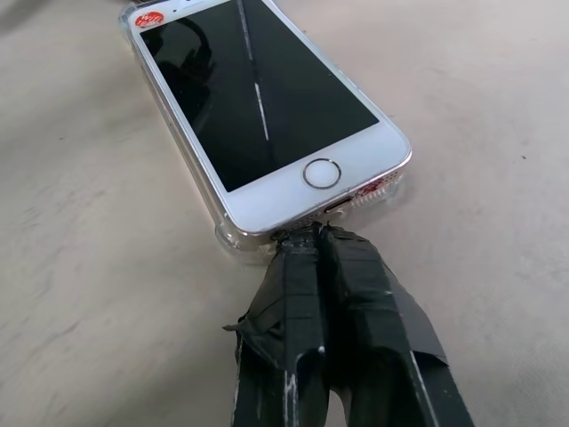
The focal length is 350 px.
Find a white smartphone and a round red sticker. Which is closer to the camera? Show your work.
White smartphone: at (316, 144), depth ≈ 10.8 cm
Round red sticker: at (153, 18), depth ≈ 14.9 cm
Depths: 10.8 < 14.9
Answer: white smartphone
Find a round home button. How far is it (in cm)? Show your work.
Pixel: (321, 173)
Endpoints: (310, 161), (334, 185)
Span in the image = √((334 − 310)² + (185 − 161)²) = 34 px
Real span ≈ 1.0 cm
Depth = focal length × real span / span in the image = 350 × 1.0 / 34 = 10.3 cm
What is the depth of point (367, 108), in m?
0.115
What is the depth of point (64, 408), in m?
0.089
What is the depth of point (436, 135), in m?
0.127
